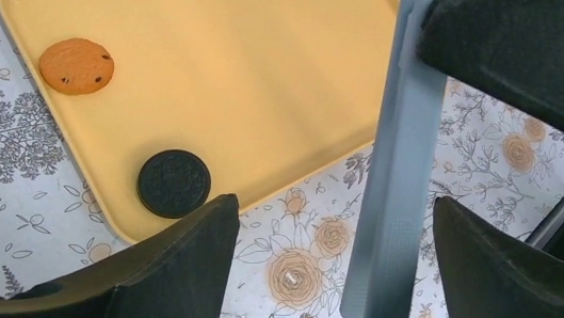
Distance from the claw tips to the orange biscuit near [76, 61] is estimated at 24.8 cm.
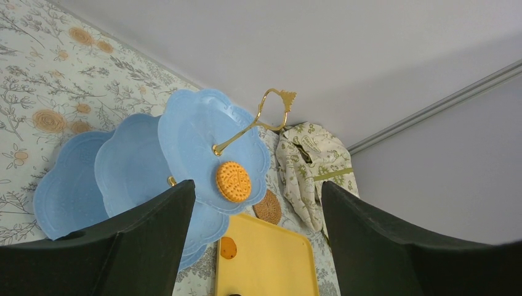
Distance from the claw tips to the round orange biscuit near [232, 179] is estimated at 15.4 cm.
